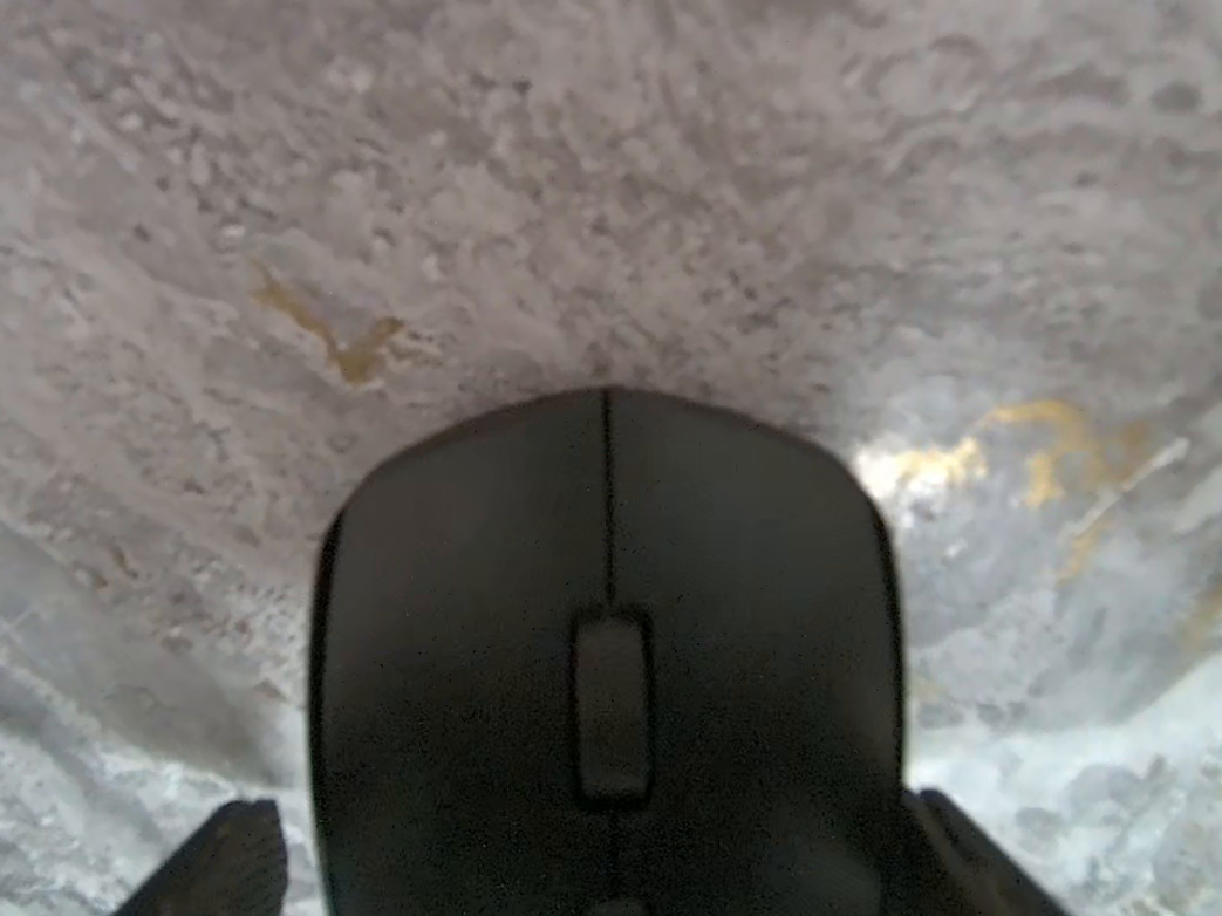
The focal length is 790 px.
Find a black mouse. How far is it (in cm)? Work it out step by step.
Pixel: (636, 811)
Edge pixels: (311, 725), (902, 725)
Apparent size = 902 - 311 = 591 px
True size ≈ 5.8 cm
Distance = focal length × true size / apparent size = 790 × 5.8 / 591 = 7.8 cm
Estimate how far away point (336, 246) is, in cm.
7.1
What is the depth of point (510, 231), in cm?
7.1
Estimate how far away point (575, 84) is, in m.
0.065
